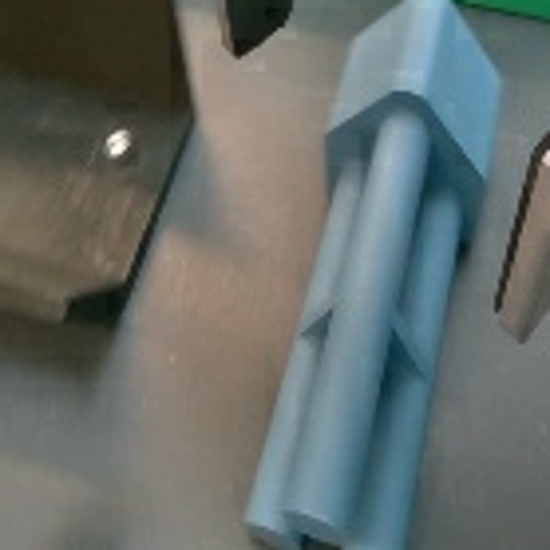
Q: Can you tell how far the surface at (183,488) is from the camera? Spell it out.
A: Twenty-two centimetres
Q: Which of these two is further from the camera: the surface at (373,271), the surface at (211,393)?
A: The surface at (211,393)
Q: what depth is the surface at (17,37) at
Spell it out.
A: Twenty-eight centimetres
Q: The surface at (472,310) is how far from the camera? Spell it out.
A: Twenty-three centimetres
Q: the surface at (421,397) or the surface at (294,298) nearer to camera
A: The surface at (421,397)
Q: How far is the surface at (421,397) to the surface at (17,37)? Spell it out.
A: Twenty-one centimetres
